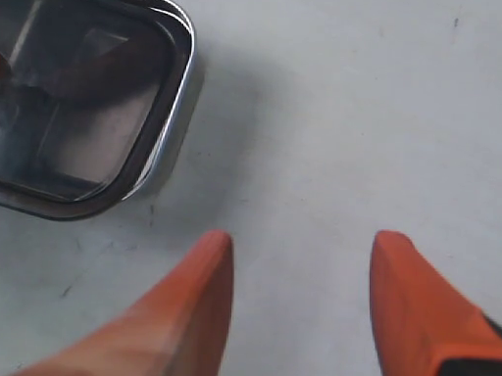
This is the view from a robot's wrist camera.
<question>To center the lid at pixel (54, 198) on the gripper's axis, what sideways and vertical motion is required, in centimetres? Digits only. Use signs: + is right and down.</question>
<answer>-16, 7</answer>
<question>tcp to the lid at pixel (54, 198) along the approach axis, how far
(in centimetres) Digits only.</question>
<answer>18</answer>
